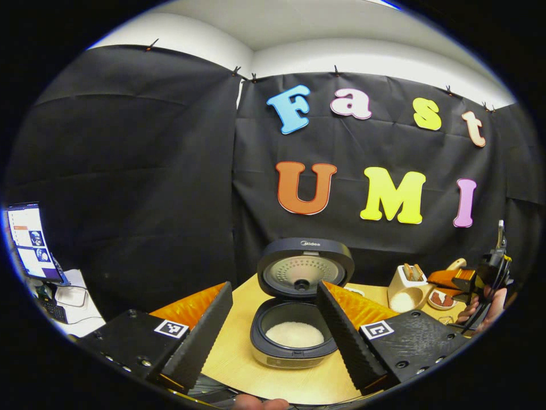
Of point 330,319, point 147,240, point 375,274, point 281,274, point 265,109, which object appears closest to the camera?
point 330,319

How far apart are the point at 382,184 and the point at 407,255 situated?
1.442 feet

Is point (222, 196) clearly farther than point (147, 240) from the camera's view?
Yes

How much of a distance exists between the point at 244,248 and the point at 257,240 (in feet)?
0.360

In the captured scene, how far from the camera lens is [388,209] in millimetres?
756

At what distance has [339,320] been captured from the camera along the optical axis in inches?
3.26

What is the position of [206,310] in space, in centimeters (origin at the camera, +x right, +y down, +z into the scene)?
(-4.4, 7.5, 9.2)

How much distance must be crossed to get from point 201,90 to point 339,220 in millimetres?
1058

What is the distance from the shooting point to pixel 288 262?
1.216 feet

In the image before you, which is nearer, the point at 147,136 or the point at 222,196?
the point at 147,136

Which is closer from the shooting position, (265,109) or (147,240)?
(147,240)

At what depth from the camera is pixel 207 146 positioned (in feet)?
2.769

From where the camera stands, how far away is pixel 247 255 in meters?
1.068

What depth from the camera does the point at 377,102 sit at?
69.1 cm

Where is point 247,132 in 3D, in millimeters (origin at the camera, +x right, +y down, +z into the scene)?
(-149, -469, 965)

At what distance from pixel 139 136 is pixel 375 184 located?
1099 mm

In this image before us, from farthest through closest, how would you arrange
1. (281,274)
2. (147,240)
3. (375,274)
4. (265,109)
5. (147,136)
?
(265,109)
(375,274)
(147,240)
(147,136)
(281,274)

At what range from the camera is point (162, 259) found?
728 mm

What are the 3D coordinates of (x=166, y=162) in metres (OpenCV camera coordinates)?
(-0.480, -0.219, 0.695)

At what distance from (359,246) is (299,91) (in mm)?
1010

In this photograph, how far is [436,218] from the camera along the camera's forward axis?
0.624 meters

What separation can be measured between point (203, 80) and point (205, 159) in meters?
0.520

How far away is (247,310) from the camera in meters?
0.553
